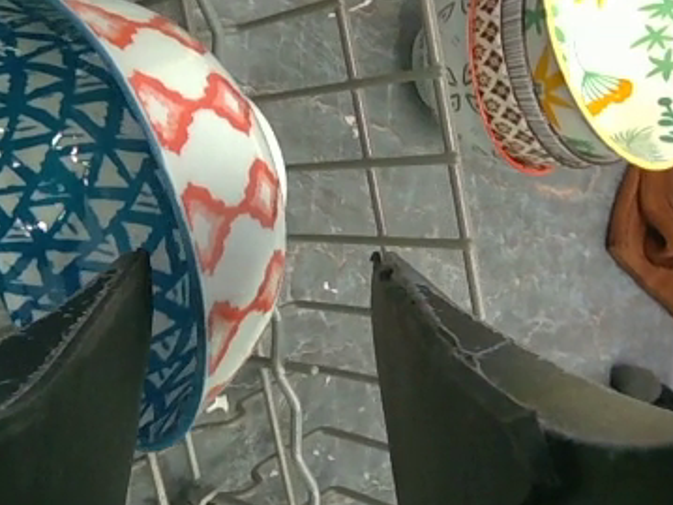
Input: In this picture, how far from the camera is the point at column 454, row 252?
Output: 41.6 centimeters
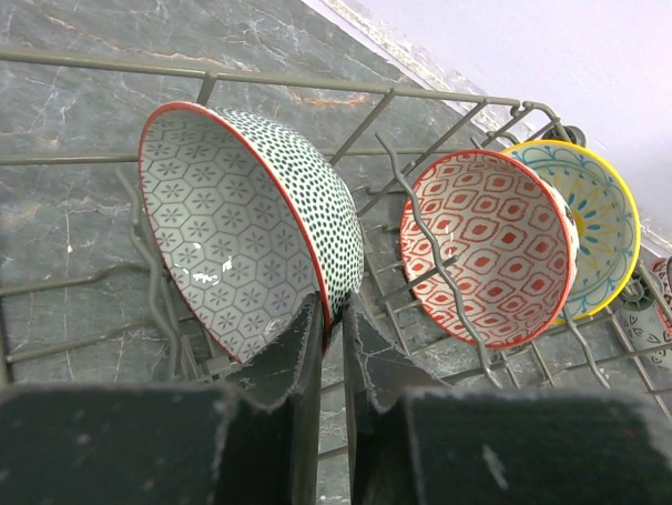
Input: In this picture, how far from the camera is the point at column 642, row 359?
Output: 41.0 centimeters
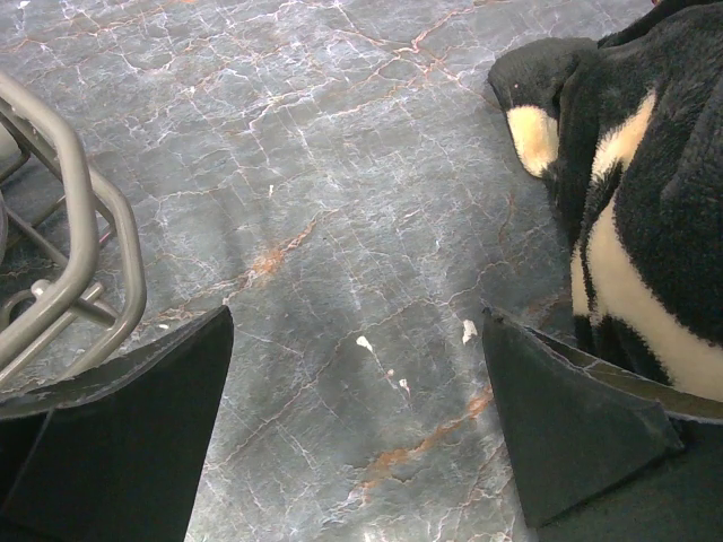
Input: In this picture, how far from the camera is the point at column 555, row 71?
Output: 22.5 centimeters
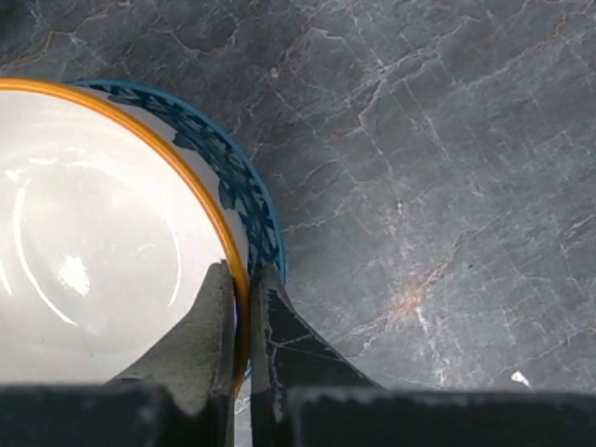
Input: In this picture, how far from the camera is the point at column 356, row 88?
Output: 22.0 centimeters
